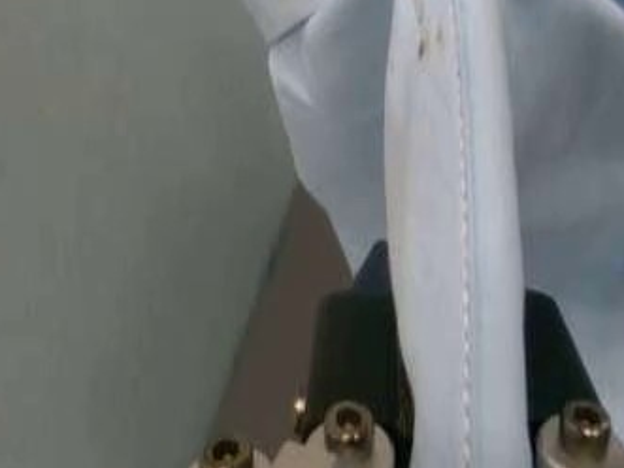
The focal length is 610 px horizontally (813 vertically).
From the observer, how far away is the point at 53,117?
503mm

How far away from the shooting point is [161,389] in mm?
601

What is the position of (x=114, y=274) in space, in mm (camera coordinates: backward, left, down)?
(-552, 173, 28)

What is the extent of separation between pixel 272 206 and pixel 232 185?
8.3 cm

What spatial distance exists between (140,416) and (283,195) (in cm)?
29.4

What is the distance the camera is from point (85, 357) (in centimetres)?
52.7

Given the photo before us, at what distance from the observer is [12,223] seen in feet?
1.550

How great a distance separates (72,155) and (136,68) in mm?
95

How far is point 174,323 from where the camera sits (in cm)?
61.7

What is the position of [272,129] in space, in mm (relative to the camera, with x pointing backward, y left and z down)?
(-757, 46, -94)

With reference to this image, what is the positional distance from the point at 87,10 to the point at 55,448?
0.272 metres

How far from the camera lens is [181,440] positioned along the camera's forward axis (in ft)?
2.054

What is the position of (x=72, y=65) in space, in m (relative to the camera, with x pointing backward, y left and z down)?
(-0.520, 0.193, -0.102)

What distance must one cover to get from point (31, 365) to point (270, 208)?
34.0 cm

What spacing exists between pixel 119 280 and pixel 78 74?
0.135 meters

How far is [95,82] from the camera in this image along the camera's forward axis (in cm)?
53.7

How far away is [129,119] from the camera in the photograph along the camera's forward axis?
568 millimetres

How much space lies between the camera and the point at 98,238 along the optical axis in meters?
0.539
